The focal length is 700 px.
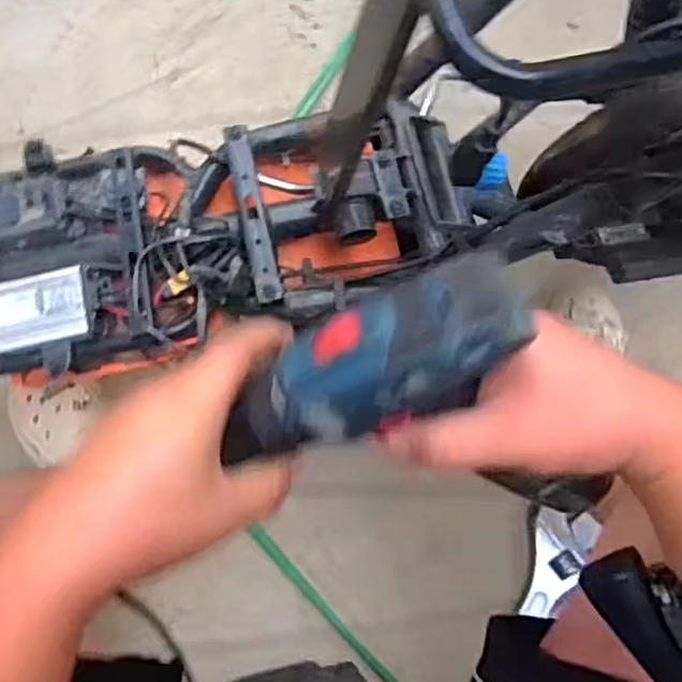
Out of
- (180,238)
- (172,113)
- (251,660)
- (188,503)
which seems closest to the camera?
(188,503)

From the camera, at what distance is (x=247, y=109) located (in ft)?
3.384

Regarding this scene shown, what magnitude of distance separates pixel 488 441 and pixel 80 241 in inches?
19.89

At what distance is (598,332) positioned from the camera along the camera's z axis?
36.84 inches

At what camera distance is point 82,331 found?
631 mm

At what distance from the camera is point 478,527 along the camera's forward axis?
924 millimetres

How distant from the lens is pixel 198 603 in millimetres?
829

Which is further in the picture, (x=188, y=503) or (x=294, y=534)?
(x=294, y=534)

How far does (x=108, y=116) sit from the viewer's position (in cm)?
98.0

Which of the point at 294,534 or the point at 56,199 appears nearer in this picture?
the point at 56,199

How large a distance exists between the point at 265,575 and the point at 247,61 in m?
0.739

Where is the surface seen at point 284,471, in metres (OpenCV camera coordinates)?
(-0.030, 0.064, 0.355)

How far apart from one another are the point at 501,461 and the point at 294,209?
432 millimetres

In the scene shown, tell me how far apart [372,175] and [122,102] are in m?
0.524

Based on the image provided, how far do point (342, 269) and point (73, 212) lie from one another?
11.10 inches

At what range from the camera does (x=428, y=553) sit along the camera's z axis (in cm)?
91.4

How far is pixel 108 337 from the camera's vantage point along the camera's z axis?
661 millimetres

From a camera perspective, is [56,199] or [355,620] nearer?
[56,199]

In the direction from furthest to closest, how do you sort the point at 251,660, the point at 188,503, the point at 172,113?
the point at 172,113
the point at 251,660
the point at 188,503

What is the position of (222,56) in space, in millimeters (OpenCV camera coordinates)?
(-185, -441, 1040)

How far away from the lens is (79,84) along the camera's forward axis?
38.79 inches

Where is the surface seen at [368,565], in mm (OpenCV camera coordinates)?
(27, 274, 901)

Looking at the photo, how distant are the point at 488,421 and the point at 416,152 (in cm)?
39.7
